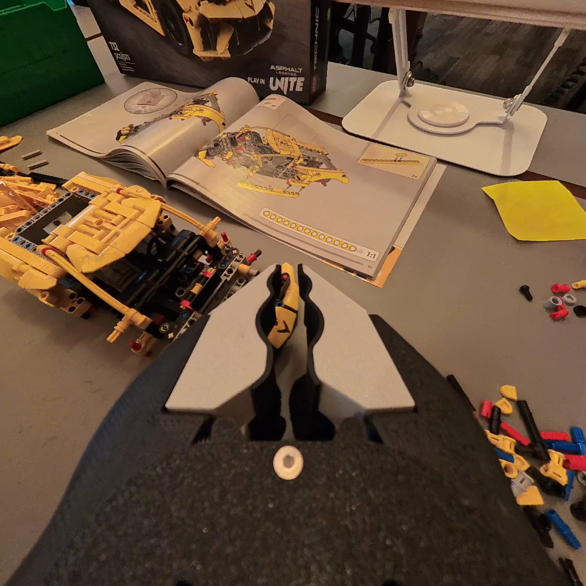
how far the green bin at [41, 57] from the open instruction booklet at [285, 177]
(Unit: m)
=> 0.453
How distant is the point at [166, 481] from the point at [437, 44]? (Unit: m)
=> 3.228
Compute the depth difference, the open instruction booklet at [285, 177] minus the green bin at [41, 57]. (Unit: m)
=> -0.098
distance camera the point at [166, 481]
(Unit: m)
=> 0.047
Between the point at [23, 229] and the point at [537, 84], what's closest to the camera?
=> point at [23, 229]
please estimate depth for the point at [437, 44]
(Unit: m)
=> 2.097
